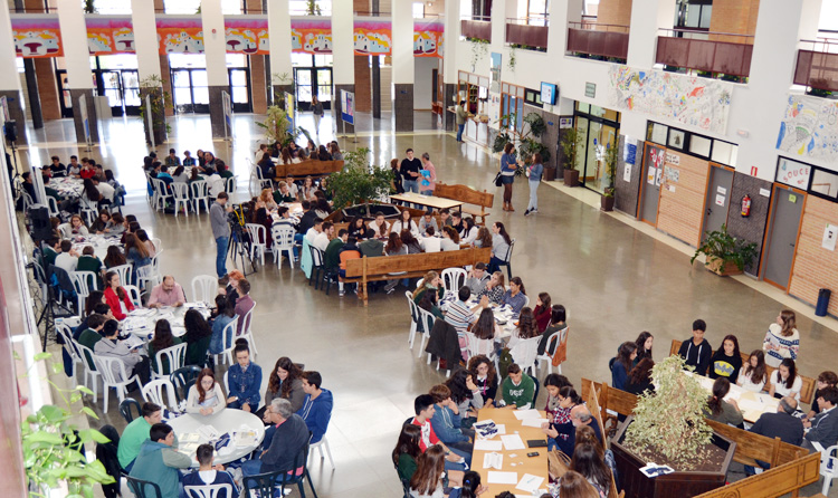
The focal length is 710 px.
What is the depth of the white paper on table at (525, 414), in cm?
716.4
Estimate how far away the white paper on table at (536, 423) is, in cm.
699.2
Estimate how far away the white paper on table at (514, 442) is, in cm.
667.6
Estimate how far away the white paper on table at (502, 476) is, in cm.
614.8
